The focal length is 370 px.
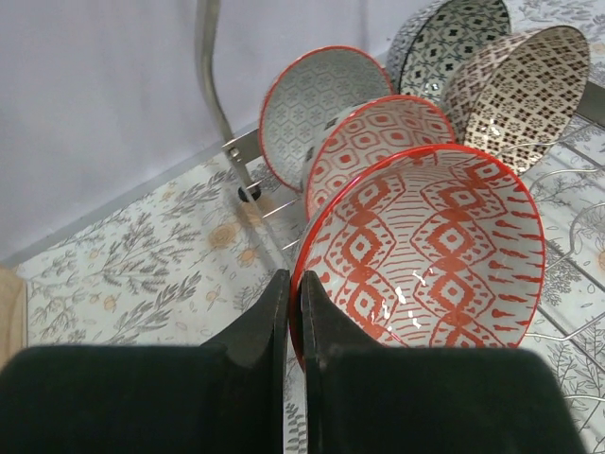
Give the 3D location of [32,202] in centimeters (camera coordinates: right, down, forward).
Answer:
(-29.2, -3.1, 38.9)

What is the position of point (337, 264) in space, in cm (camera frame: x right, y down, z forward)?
(1.5, 1.5, 17.1)

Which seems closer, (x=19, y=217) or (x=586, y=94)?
(x=586, y=94)

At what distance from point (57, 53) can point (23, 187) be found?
143mm

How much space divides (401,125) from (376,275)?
0.440 feet

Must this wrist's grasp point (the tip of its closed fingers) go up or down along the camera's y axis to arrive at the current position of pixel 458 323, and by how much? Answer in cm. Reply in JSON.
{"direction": "down", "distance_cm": 2.6}

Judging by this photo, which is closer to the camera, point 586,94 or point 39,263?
point 586,94

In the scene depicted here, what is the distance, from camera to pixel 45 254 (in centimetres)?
39.2

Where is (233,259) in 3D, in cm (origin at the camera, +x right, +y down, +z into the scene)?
(-6.6, 2.6, 34.4)

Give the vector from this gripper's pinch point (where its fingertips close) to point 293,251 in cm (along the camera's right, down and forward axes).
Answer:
(-0.7, -0.1, 18.8)

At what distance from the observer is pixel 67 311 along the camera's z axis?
0.34 m

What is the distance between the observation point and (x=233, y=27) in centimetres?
39.3

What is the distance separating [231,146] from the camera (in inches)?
12.88

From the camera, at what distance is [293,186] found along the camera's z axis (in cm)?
30.3

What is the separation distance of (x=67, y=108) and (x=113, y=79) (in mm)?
52

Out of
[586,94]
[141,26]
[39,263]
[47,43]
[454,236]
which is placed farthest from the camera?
[39,263]

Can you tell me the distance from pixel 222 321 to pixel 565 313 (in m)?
0.26

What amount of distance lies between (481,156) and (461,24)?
247 millimetres

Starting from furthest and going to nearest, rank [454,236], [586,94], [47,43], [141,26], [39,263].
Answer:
[39,263]
[141,26]
[47,43]
[586,94]
[454,236]

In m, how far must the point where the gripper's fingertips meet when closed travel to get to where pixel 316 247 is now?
0.02

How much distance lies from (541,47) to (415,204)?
194mm

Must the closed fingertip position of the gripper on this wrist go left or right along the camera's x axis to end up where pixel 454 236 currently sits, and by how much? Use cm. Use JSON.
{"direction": "right", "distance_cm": 7.7}

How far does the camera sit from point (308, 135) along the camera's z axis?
330 mm

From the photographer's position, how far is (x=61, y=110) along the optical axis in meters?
0.35

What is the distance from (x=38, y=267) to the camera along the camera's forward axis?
38.2 cm

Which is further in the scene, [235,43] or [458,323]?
[235,43]

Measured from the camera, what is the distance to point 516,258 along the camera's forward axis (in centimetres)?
16.8
